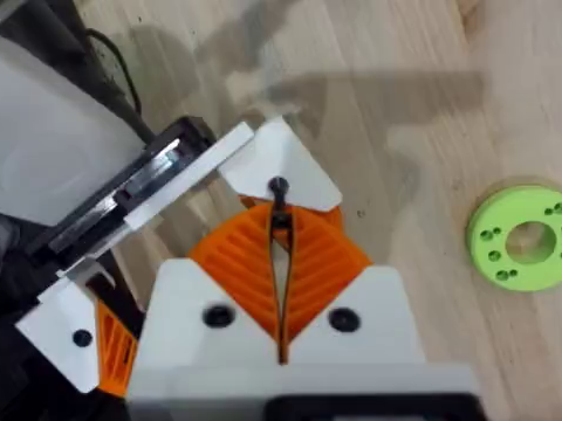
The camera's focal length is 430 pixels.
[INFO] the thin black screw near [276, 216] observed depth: 18.6 cm
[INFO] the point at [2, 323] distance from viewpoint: 122.7 cm
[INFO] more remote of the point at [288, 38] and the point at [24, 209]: The point at [288, 38]
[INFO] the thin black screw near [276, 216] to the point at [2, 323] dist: 135.8 cm
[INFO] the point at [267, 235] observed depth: 17.3 cm
